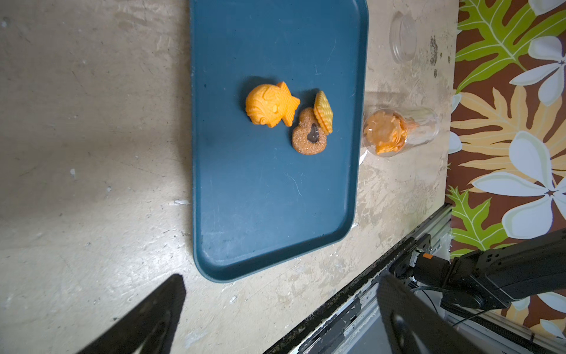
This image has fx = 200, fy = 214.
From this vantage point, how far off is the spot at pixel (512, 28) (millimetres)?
~485mm
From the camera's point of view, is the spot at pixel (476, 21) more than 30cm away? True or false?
true
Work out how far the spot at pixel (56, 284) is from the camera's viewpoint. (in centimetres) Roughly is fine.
~12cm
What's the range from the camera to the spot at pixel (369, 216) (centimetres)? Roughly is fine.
~34cm
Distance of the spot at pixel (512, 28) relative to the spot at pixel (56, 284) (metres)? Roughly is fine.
~0.89m
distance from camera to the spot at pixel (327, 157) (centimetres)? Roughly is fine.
~26cm
